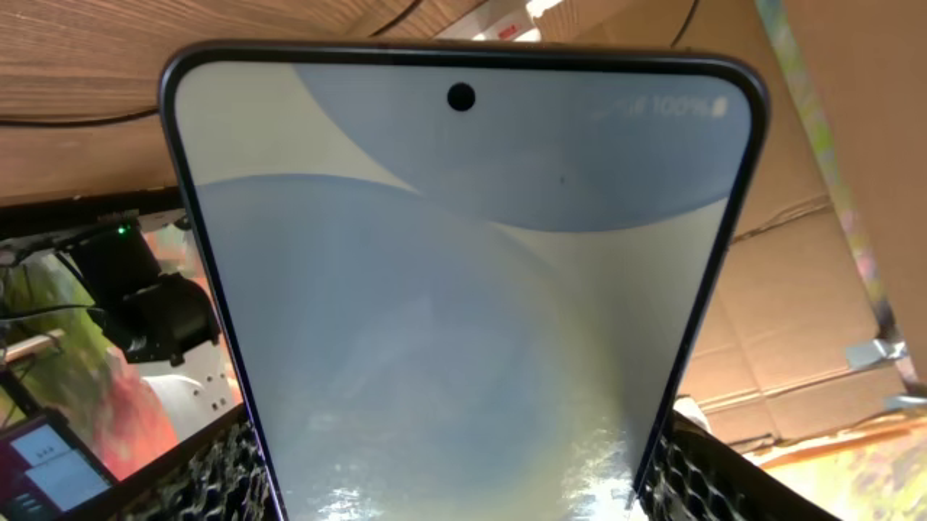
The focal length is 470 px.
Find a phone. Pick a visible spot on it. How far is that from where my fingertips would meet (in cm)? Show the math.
Where the fingertips would meet: pixel (460, 428), depth ≈ 9.5 cm
Phone: pixel (465, 200), depth ≈ 6.4 cm
Forward = object depth - fingertip depth = 6.4 - 9.5 = -3.1 cm
Right of the fingertips ≈ 0.1 cm
Down from the fingertips ≈ -4.2 cm
Straight-line distance = √(forward² + right² + down²) = √((-3.1)² + 0.1² + (-4.2)²) = 5.2 cm
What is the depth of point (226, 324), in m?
0.07
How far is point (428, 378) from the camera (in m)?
0.08
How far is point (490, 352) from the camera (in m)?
0.07
